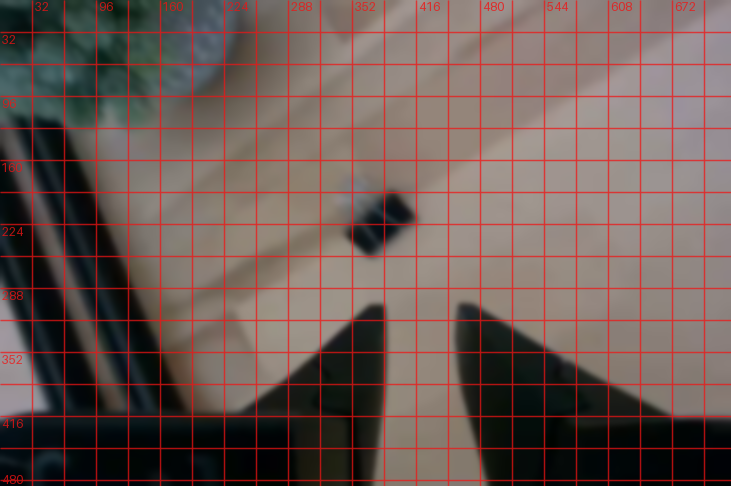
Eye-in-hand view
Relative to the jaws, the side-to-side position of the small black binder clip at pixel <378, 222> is 0.6 cm left.
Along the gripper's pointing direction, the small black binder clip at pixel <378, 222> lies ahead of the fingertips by 11.8 cm.
